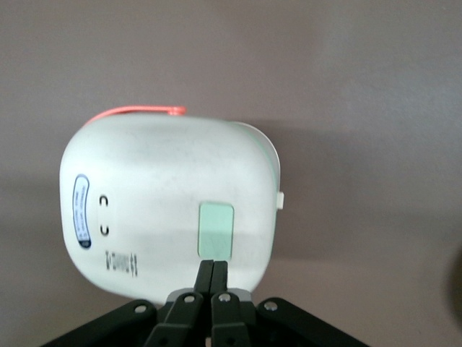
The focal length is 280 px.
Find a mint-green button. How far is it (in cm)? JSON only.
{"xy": [215, 215], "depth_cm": 20.2}
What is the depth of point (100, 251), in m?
0.224
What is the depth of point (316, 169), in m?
0.358
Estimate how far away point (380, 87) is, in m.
0.327
